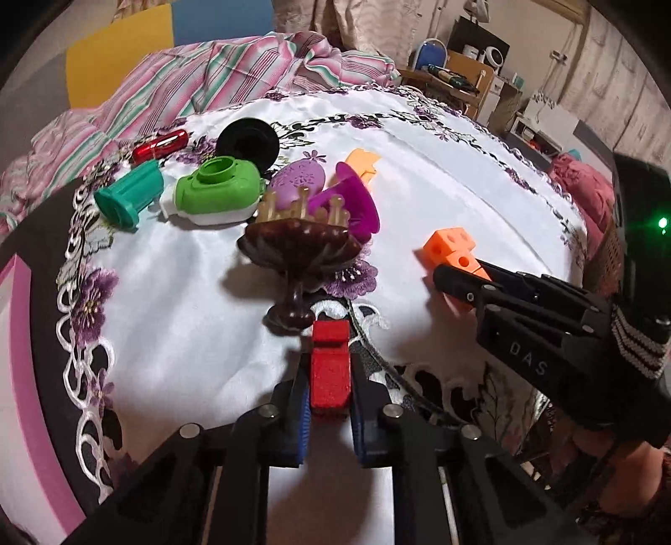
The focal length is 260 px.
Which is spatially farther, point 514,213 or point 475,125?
point 475,125

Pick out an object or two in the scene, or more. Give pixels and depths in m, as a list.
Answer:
- brown pedestal dish (299, 247): 0.113 m

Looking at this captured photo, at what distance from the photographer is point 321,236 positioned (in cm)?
11.0

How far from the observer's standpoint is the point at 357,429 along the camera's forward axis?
0.075 m

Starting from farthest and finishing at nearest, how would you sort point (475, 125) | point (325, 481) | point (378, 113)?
point (475, 125) → point (378, 113) → point (325, 481)

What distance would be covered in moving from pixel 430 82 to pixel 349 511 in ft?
6.086

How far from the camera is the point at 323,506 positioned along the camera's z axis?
90mm

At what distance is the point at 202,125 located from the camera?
0.905ft

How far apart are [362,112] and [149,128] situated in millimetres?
458

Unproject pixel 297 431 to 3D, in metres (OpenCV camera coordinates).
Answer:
(-0.010, 0.043, 0.071)

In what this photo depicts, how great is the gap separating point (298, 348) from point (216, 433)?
0.070m

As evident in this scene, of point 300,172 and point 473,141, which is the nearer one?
point 300,172

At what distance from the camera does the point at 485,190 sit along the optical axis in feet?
0.875

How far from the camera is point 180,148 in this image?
0.237 m

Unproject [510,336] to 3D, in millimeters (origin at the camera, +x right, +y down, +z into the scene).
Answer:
(73, 18, 85)

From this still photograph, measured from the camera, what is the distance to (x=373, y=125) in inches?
12.78

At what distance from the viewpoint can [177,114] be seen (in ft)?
1.266

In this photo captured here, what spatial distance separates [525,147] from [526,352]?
2.743 m
